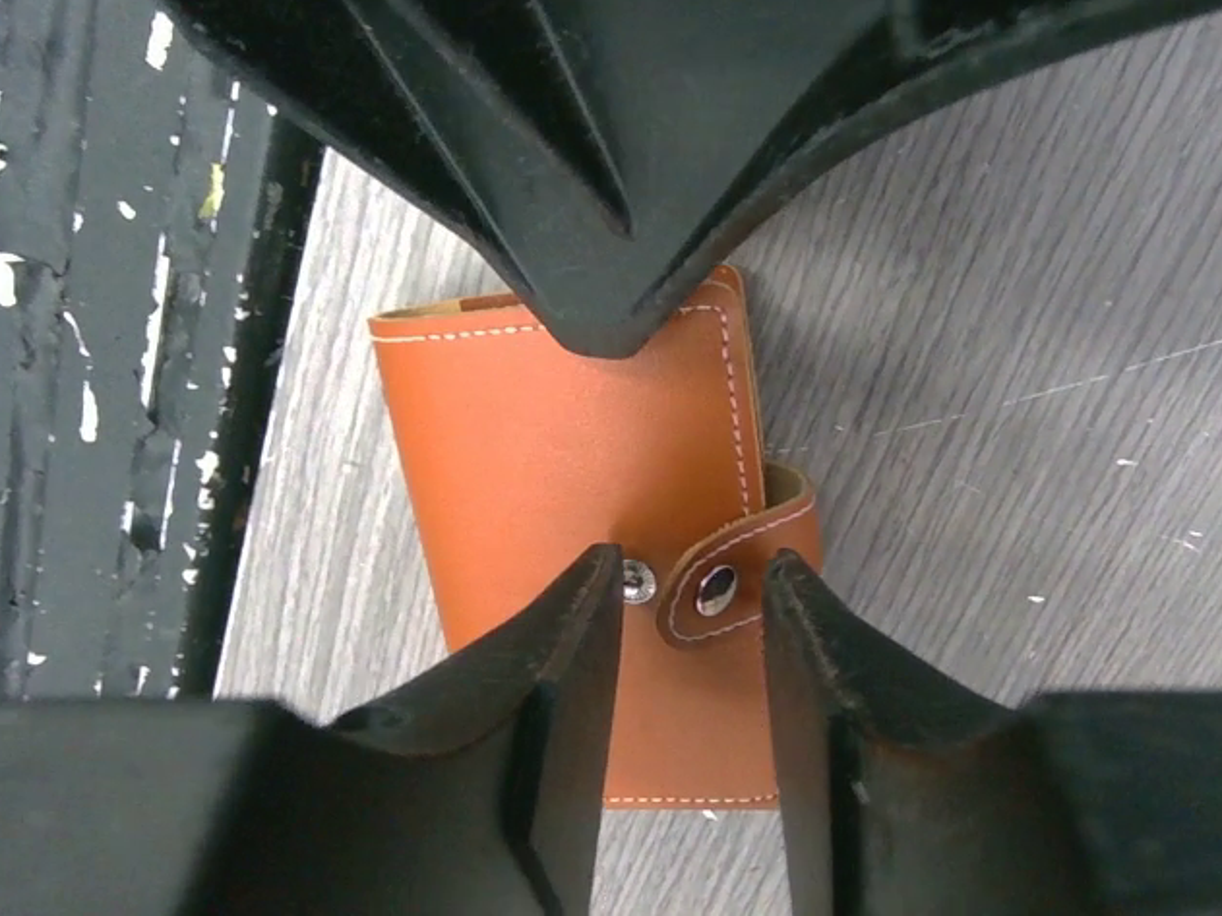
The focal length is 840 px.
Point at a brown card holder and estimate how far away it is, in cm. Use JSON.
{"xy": [568, 452], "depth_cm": 14.8}
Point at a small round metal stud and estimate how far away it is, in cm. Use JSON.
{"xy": [717, 587], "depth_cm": 14.7}
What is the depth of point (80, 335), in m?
0.18
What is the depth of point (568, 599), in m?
0.11
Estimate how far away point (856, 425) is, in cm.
17.3
